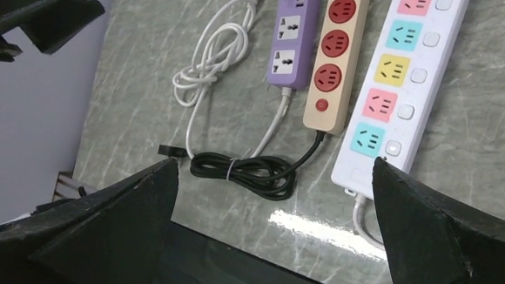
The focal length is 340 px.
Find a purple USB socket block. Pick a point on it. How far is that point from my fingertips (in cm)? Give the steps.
Where the fingertips would meet: pixel (273, 167), depth ≈ 14.9 cm
Purple USB socket block: pixel (291, 60), depth ≈ 46.5 cm
Forward = object depth - fingertip depth = 46.5 - 14.9 = 31.6 cm
Right of the fingertips ≈ 1.3 cm
Down from the fingertips ≈ -10.5 cm
Distance = √(forward² + right² + down²) = √(31.6² + 1.3² + (-10.5)²) = 33.3 cm
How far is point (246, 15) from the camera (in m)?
0.545
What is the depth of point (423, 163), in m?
0.381
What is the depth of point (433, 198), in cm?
9.8
